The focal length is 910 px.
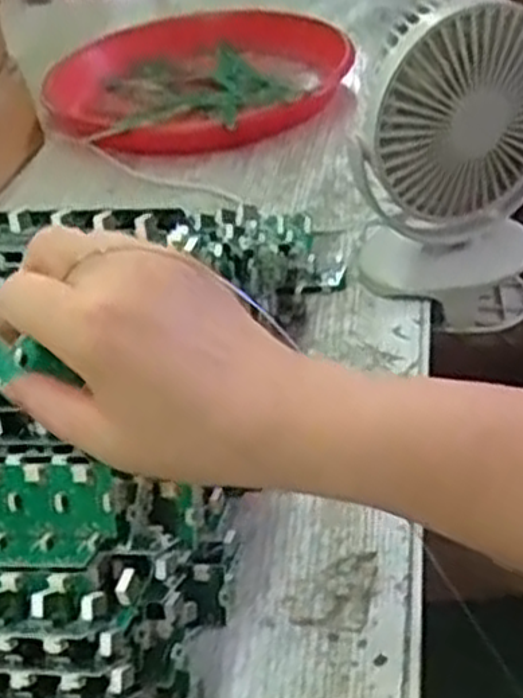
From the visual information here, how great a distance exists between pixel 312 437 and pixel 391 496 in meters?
0.039

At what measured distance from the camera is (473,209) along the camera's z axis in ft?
2.048

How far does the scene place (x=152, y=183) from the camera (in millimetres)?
844

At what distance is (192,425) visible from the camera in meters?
0.327

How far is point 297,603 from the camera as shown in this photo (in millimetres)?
435

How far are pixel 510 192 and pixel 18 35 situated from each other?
0.945 meters

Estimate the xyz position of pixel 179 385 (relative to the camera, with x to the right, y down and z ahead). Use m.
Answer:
(-0.027, 0.014, 0.324)

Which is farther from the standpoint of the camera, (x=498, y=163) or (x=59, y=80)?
(x=59, y=80)

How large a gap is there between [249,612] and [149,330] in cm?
17.3

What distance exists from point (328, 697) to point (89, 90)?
30.14 inches

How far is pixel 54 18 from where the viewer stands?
1.378 meters

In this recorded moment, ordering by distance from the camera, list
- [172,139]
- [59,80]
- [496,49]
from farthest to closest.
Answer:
[59,80], [172,139], [496,49]

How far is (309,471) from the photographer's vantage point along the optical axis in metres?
0.335

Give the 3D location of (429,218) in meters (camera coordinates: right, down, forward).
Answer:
(0.113, -0.085, 0.625)

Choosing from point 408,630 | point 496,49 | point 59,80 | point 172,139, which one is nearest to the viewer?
point 408,630

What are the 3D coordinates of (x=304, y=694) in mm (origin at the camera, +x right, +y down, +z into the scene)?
(18, 153, 389)

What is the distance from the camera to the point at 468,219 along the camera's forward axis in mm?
628

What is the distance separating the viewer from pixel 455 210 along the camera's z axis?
62.4cm

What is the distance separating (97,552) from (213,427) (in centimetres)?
8.4

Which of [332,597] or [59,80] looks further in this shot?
[59,80]

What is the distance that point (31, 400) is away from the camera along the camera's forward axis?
362 millimetres

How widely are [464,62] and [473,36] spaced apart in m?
0.015

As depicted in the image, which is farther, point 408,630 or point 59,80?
point 59,80
